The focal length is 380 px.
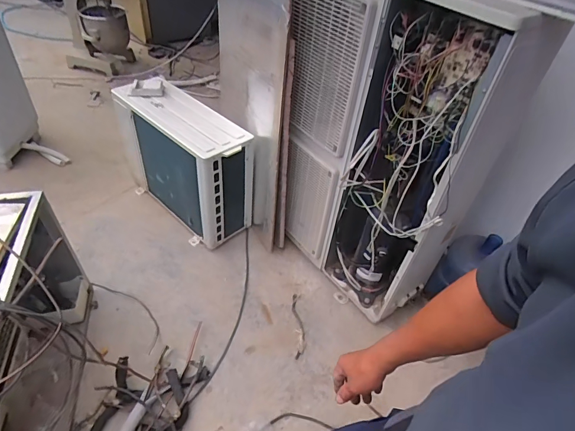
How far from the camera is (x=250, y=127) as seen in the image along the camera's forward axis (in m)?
1.650

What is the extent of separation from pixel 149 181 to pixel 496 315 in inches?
77.32

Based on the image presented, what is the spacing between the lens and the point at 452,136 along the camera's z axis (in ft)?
3.268

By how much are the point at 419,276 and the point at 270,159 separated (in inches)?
32.37

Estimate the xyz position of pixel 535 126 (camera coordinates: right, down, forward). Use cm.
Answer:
(87.8, -31.6, 133.1)

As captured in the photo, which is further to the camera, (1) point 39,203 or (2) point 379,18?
(1) point 39,203

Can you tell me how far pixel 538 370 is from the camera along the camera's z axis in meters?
0.220

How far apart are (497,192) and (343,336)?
869 millimetres

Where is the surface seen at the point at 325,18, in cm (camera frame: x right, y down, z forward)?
(12.6, -64.6, 123.0)

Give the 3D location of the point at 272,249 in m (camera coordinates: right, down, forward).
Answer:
(-0.077, 0.169, 1.871)

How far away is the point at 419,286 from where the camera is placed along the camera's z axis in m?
1.679

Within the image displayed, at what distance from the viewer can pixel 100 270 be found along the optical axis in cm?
173.0

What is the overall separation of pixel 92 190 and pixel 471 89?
2.020 metres

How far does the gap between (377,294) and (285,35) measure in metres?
1.133

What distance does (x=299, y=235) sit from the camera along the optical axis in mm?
1813

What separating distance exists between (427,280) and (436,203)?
686mm

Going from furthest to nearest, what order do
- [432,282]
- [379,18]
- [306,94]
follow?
1. [432,282]
2. [306,94]
3. [379,18]

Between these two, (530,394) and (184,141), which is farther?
(184,141)

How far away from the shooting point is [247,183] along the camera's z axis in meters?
1.788

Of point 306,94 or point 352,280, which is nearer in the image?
point 306,94

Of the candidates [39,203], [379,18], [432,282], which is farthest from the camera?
[432,282]

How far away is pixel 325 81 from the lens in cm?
141.6

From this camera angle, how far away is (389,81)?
112.0cm
